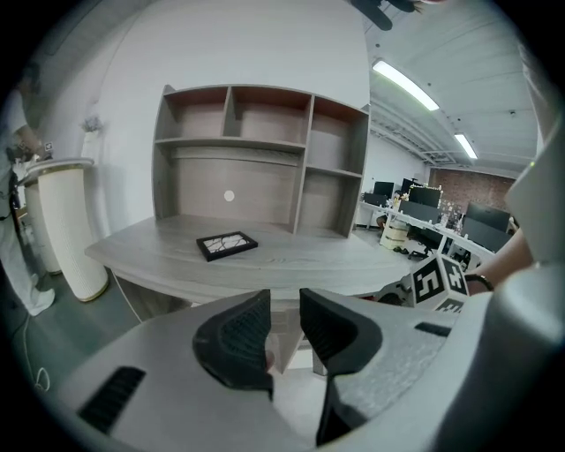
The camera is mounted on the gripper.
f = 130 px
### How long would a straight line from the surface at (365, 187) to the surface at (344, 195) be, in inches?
138.9 in

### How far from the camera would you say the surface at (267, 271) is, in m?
0.291 m

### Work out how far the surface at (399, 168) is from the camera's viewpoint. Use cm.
323.6 cm

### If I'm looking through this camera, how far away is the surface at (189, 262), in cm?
27.0 cm

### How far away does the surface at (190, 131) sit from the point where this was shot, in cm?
47.4 cm

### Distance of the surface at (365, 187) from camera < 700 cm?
yes

